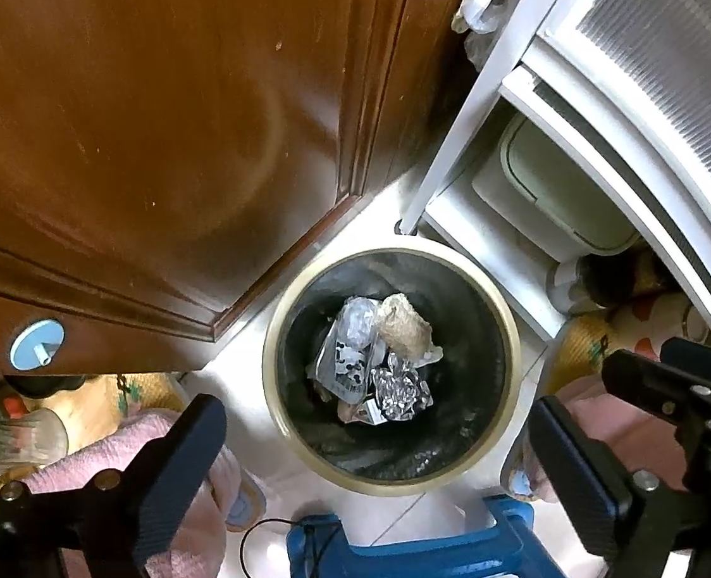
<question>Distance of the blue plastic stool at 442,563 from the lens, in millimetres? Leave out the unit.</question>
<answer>388</answer>
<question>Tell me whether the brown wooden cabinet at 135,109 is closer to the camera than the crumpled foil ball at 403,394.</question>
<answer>yes</answer>
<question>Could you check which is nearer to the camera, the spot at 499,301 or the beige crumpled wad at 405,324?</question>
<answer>spot at 499,301</answer>
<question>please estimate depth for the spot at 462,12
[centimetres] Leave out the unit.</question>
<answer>22.9</answer>
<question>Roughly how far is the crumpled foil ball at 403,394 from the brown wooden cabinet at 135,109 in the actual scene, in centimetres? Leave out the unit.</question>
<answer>45.1</answer>
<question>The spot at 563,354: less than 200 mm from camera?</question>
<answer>no</answer>
